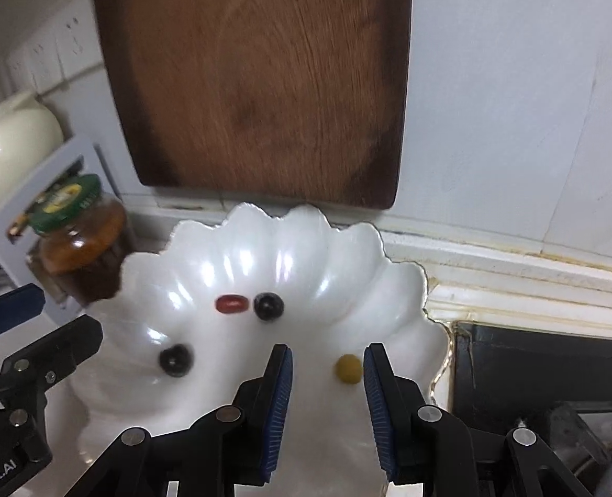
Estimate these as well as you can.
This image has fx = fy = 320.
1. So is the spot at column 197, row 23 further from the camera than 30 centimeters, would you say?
no
